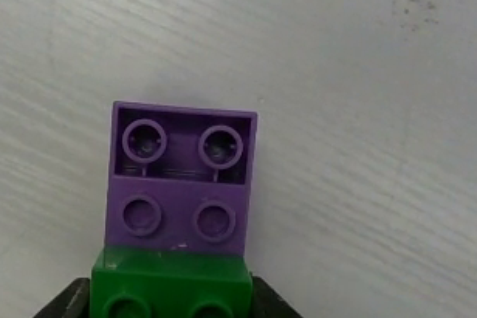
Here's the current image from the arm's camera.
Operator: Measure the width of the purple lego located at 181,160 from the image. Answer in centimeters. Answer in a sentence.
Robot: The width across the purple lego located at 181,160 works out to 3.1 centimeters.
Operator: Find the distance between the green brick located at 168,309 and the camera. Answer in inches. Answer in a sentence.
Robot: The green brick located at 168,309 is at a depth of 4.7 inches.
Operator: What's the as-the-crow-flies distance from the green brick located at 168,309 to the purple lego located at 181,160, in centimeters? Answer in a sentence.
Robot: The Euclidean distance from the green brick located at 168,309 to the purple lego located at 181,160 measures 3.4 centimeters.
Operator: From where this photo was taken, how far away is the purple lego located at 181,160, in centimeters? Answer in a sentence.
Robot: From the lens, the purple lego located at 181,160 is about 13.5 centimeters away.
